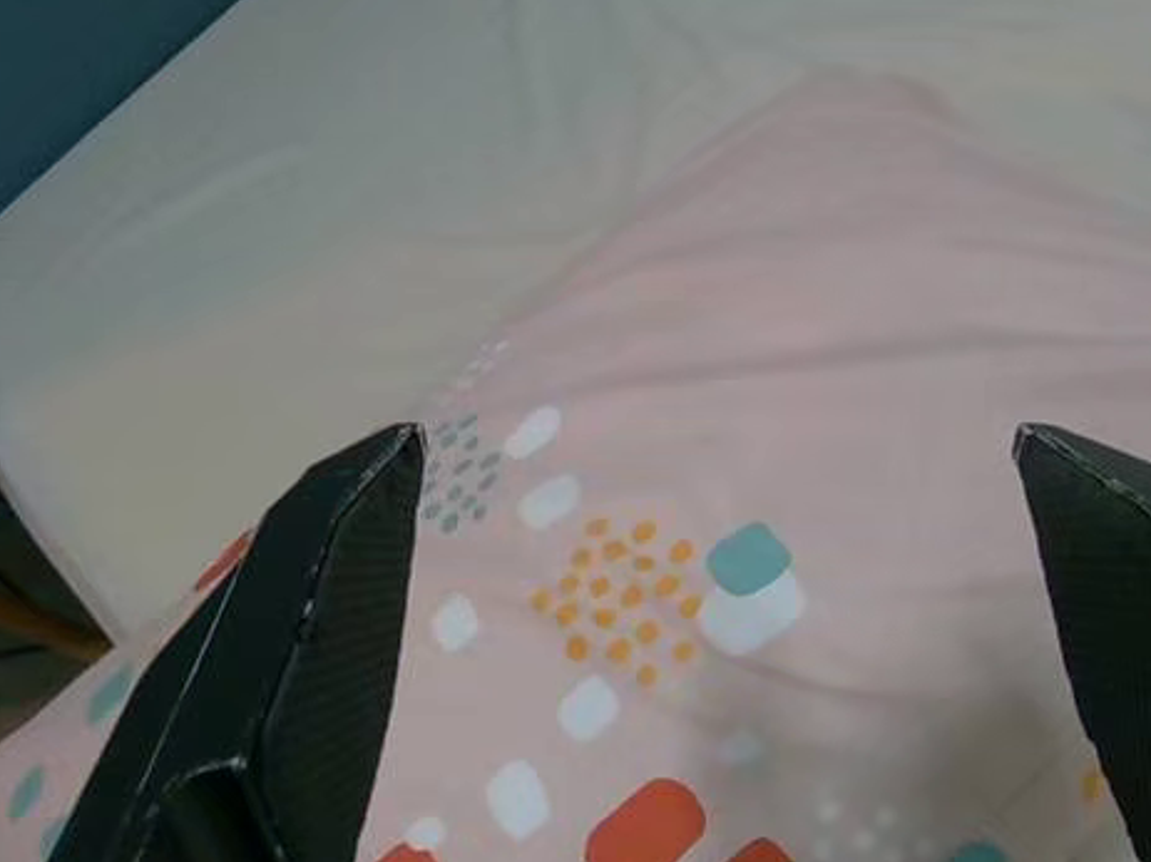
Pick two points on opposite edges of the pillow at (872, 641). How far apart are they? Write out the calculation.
Real size ≈ 25.8 cm
Edges: (543, 297), (1073, 852)
Size in pixels = √((1073 − 543)² + (852 − 297)²) = 767 px
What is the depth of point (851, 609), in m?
0.285
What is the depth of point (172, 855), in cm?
6.3
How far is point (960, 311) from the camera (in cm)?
33.8
